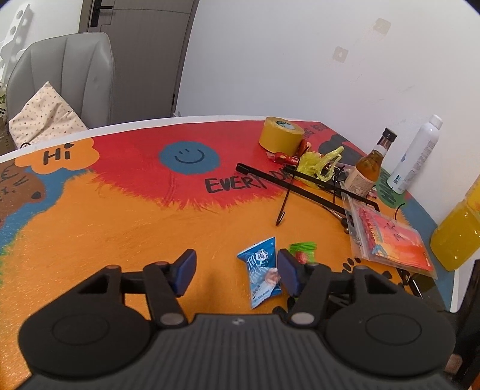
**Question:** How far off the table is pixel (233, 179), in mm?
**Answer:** ~0mm.

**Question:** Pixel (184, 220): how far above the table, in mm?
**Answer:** ~0mm.

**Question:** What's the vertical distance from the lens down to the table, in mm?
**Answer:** ~195mm.

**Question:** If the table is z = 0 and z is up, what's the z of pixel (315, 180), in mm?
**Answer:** ~15mm.

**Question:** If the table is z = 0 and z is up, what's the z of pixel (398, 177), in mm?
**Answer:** ~38mm.

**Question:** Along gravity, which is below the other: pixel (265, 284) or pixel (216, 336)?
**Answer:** Pixel (265, 284).

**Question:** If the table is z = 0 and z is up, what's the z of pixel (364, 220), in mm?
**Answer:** ~21mm.

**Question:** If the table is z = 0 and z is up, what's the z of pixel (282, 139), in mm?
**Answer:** ~34mm.

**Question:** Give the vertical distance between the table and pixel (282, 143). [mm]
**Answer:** ~28mm.

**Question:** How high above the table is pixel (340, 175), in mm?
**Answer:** ~18mm.

